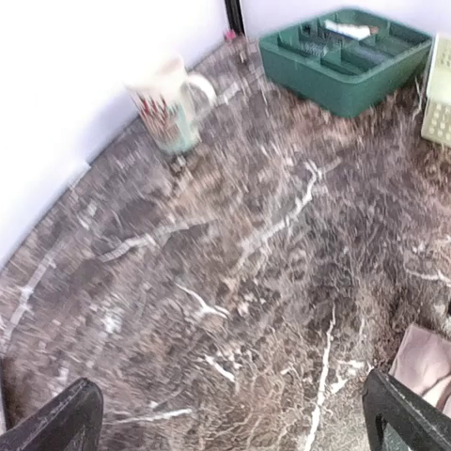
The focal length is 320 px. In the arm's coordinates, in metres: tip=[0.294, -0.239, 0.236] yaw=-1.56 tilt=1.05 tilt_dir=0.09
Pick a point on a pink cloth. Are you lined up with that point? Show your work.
Pink cloth: at (427, 365)
Where the gripper would land, going straight down: (268, 416)
Offset right in the image ≈ 0.168 m
Offset up in the image ≈ 0.026 m
Image right, in the arm's axes = (cos(yaw), sin(yaw)) = (cos(-1.56), sin(-1.56)) = (0.011, -1.000)
Image up, in the arm's axes = (-sin(yaw), cos(yaw)) = (1.000, 0.011)
Move = offset right × image right + offset up × image up = 0.168 × (0.011, -1.000) + 0.026 × (1.000, 0.011) = (0.028, -0.168) m
Goal = tip + move = (0.294, -0.239) + (0.028, -0.168) = (0.322, -0.407) m
Length of the move = √(0.028² + (-0.168)²) = 0.170 m
Lined up (within 0.02 m)? 0.170 ≥ 0.02, so no
